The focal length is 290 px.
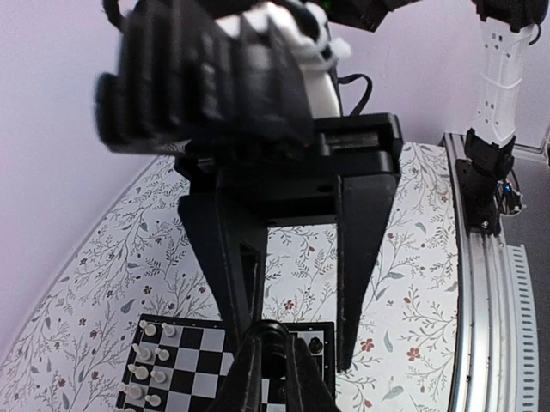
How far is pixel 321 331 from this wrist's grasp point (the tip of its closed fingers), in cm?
28.0

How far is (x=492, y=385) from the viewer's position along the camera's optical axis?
246 millimetres

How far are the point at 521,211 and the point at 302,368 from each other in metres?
0.58

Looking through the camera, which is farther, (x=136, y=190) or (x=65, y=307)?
(x=136, y=190)

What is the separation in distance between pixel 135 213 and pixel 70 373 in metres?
0.36

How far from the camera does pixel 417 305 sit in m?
0.36

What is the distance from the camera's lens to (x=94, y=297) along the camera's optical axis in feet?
1.46

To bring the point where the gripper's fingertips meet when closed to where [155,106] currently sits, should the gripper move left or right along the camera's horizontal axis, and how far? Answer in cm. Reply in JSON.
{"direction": "left", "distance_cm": 1.7}

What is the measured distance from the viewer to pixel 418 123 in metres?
0.65

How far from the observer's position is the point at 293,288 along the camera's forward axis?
41.2 centimetres

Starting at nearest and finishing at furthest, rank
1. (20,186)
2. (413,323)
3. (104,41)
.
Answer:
1. (413,323)
2. (20,186)
3. (104,41)

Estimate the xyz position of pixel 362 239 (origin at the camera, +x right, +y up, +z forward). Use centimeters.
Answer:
(3.2, -1.3, 10.1)

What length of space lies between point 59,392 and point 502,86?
0.79m

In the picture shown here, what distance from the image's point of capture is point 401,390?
28.0 cm

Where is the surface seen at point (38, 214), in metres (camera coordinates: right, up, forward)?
(-0.470, -0.025, 0.458)

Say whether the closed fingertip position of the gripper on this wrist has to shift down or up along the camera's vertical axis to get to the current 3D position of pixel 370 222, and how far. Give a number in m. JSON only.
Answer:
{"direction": "up", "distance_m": 0.044}

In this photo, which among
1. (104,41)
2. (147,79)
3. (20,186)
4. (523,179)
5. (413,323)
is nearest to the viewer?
(147,79)

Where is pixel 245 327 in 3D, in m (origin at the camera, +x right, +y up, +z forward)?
(-0.012, -0.055, 0.121)

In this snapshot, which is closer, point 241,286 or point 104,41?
point 241,286

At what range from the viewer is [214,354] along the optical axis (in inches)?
13.37

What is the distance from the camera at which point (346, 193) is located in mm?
103

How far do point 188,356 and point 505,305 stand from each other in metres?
0.45

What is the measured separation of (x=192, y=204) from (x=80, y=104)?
0.59 meters

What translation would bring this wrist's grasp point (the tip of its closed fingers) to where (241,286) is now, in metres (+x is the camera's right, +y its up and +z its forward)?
(-0.014, 0.015, 0.030)

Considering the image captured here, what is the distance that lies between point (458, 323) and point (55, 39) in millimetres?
858

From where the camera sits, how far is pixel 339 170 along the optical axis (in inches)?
4.12

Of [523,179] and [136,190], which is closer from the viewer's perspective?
[523,179]
